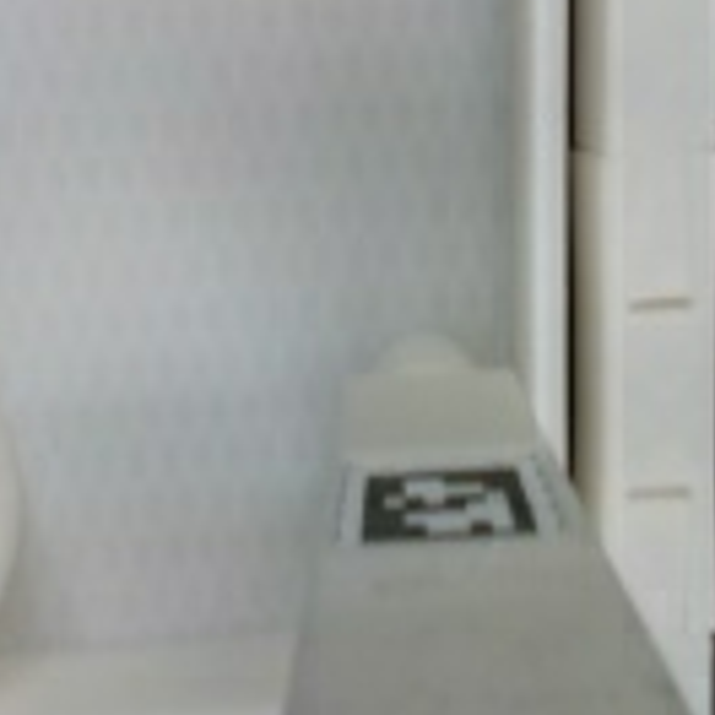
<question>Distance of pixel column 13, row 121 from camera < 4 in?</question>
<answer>No.</answer>
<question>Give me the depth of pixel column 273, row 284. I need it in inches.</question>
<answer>7</answer>
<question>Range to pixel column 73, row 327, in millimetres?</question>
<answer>180</answer>
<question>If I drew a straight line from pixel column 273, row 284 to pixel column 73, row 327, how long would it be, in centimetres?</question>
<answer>4</answer>
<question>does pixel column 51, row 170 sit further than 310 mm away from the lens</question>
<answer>No.</answer>
